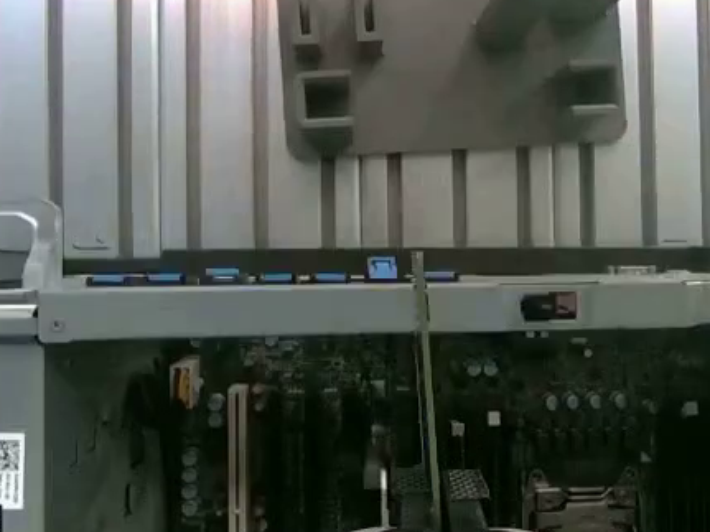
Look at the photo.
### How far back from the lens is pixel (135, 96)?
15.3 inches

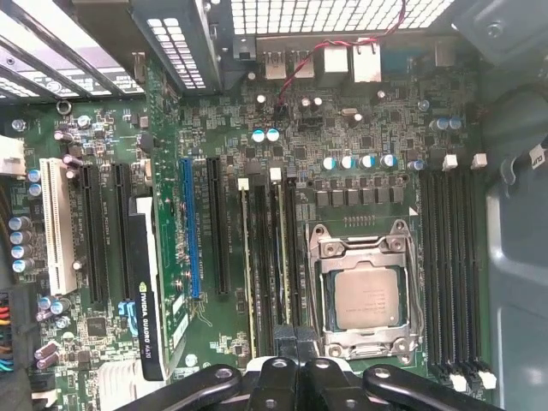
### How far back from the lens is the green board at (360, 128)?
9.1 inches

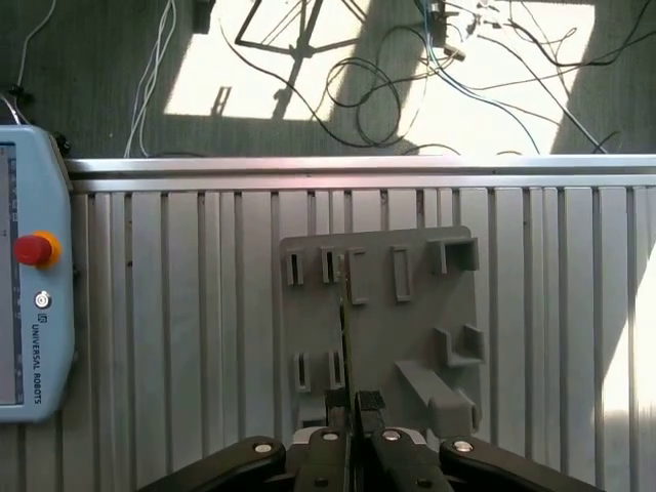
### How far back from the lens is pixel (159, 392)?
17.2 inches

